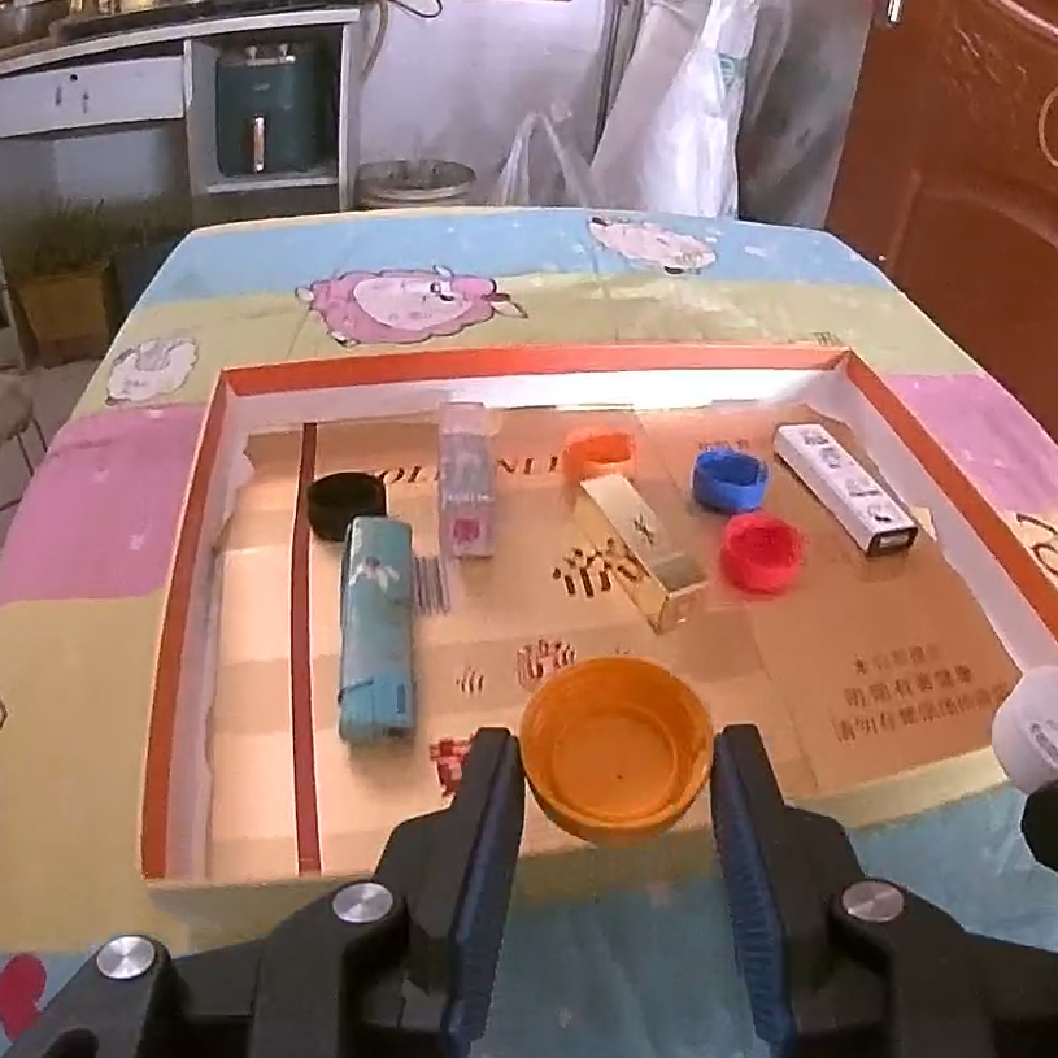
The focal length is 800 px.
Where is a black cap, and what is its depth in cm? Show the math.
Location: (347, 503)
Edge pixels: (306, 517), (386, 497)
Span in the image = √((386 - 306)² + (517 - 497)²) = 82 px
True span ≈ 3.0 cm
Distance = focal length × true span / span in the image = 800 × 3.0 / 82 = 29.3 cm
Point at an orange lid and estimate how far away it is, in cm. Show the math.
Location: (617, 747)
Edge pixels: (603, 657), (633, 840)
Span in the image = √((633 - 603)² + (840 - 657)²) = 185 px
True span ≈ 3.0 cm
Distance = focal length × true span / span in the image = 800 × 3.0 / 185 = 13.0 cm
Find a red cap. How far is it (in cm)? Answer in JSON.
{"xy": [761, 553], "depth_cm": 29.2}
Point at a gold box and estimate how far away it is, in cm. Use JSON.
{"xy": [643, 553], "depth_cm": 26.2}
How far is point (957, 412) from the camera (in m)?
0.43
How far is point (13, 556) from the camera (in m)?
0.25
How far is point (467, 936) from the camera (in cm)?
7.6
